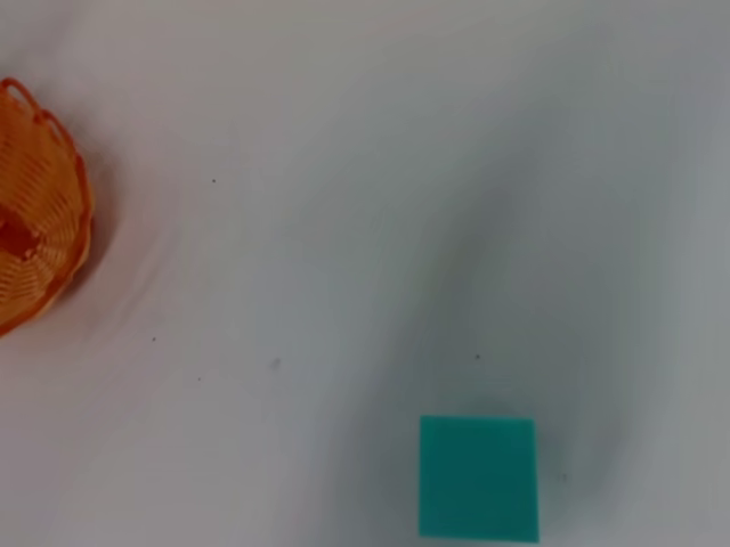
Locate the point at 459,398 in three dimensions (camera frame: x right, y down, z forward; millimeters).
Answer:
(49, 57, 309)

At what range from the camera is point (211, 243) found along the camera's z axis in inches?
12.92

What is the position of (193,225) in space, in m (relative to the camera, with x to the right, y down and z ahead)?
(-0.071, -0.019, 0.330)

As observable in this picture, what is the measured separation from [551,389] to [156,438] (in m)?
0.17

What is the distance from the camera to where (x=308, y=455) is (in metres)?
0.31

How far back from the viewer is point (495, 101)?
12.77 inches

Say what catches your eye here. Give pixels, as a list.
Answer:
- cube (478, 478)

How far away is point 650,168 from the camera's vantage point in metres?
0.32

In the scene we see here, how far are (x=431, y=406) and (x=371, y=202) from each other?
95 mm

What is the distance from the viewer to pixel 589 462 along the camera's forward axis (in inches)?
11.88

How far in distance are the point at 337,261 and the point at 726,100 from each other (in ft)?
0.61

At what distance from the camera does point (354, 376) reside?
1.034 feet

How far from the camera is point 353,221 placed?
32.4 centimetres

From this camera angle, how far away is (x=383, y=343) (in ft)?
1.04

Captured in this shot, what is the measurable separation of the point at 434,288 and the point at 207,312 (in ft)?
0.34
